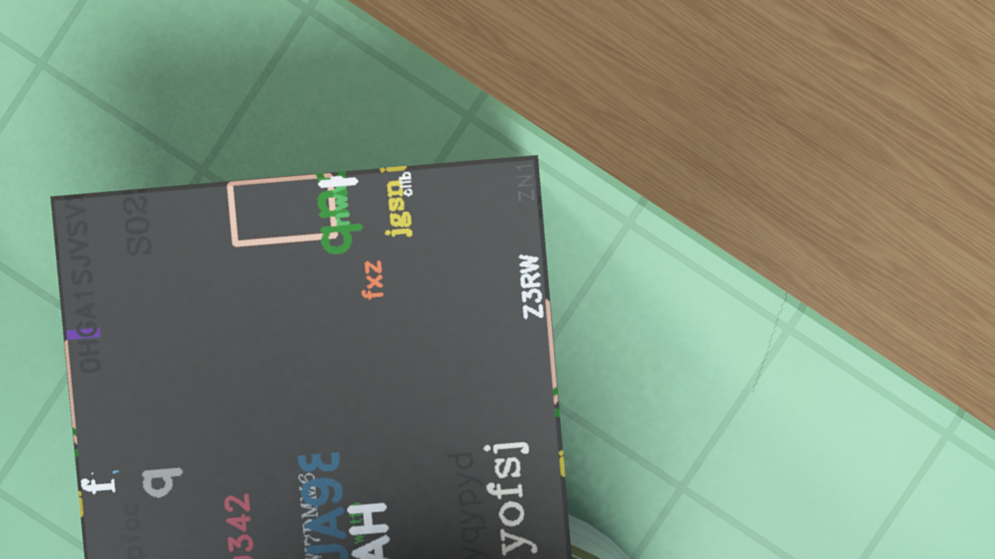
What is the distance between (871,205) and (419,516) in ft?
3.554

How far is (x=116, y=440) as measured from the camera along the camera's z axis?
0.295 meters

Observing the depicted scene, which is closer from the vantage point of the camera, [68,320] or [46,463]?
[68,320]

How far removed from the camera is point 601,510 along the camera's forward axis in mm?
414

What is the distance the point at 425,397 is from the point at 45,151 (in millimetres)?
156

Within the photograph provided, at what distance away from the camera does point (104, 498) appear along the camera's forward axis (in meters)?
0.296

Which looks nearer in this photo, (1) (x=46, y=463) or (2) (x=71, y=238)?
(2) (x=71, y=238)

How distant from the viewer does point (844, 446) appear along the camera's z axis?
413 mm

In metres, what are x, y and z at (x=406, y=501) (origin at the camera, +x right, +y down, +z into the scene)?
(-0.015, 0.036, 0.295)

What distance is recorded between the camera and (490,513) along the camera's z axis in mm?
295

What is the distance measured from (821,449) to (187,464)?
172mm

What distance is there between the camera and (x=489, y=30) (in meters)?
1.331

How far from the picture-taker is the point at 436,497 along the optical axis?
295 mm

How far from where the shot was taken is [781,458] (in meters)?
0.413

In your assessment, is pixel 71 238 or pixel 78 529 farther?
pixel 78 529

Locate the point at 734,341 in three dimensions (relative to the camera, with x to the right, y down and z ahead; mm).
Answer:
(54, 14, 412)

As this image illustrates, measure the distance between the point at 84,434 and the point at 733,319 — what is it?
16.9 cm
